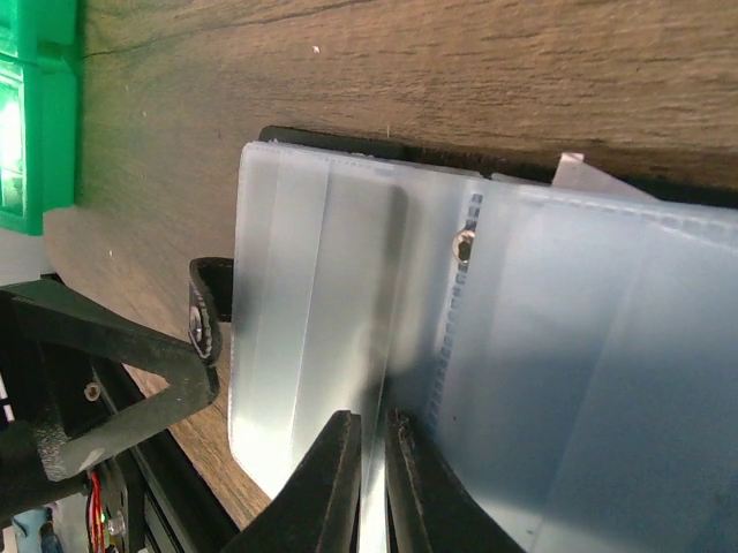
(1) What's nearer the camera in this picture, the surface at (361, 58) or the surface at (99, 218)?
Solution: surface at (361, 58)
(2) please estimate depth for the surface at (302, 485)
Measure in inches.
Solution: 2.4
(3) Measure how far the surface at (58, 62) and the surface at (65, 199) are from each other. Measure in inches.
Solution: 3.9
(4) Estimate how far the surface at (302, 485) lies from the surface at (99, 218) in the physical scene. Measure in inches.
Solution: 11.7
(5) Camera-to-surface at (65, 199) range? Measure in inches.
Solution: 13.1
(6) need distance the surface at (361, 58) to the surface at (570, 335)
Measure in inches.
Solution: 3.0
